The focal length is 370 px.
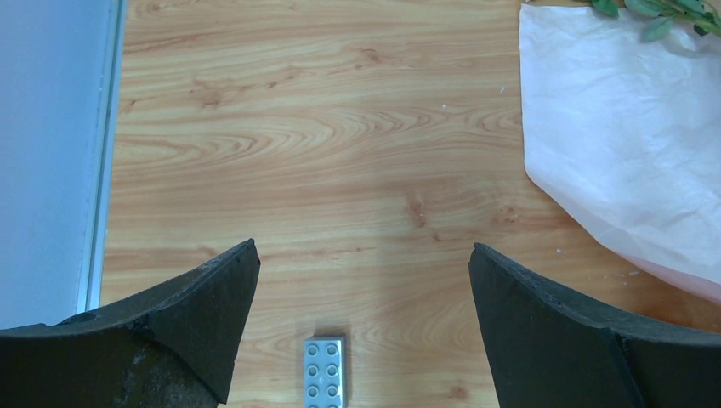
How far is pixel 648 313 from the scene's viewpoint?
13.09 inches

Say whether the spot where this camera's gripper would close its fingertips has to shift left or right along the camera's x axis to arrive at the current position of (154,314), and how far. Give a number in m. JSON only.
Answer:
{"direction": "left", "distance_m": 0.043}

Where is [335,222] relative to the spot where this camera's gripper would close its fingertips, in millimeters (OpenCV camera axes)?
(-30, -3, 217)

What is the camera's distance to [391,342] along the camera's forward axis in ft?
1.115

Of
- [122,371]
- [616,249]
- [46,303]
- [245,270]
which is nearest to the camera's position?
[122,371]

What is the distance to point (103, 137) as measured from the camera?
1.455 feet

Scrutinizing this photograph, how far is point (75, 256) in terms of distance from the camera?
0.407m

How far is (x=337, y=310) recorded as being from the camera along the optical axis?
0.349 metres

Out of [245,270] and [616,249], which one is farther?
[616,249]

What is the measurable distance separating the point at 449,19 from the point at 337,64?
13.4 cm

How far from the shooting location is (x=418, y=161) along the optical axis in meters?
0.375

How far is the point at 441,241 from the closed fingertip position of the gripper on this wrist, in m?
0.220

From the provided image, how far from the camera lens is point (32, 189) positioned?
364 mm

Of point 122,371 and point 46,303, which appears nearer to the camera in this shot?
point 122,371

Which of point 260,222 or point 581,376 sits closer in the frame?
point 581,376

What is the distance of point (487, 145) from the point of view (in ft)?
1.227

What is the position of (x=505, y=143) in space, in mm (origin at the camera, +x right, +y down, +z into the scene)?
(141, -66, 373)

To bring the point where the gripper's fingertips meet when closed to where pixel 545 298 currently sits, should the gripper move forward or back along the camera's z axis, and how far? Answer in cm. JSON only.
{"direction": "back", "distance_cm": 5.9}

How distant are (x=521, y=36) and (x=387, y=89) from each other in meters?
0.159

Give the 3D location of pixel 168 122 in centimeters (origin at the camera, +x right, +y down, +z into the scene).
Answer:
(-21.7, -9.3, 39.9)

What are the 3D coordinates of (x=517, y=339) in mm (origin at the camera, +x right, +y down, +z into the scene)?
(42, 37, 103)

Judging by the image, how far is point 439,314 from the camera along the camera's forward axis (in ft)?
1.123

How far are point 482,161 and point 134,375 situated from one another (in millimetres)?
351

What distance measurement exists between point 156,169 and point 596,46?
0.489m

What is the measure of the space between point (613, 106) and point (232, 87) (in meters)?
0.405

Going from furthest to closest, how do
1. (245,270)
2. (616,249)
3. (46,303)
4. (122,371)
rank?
(46,303)
(616,249)
(245,270)
(122,371)
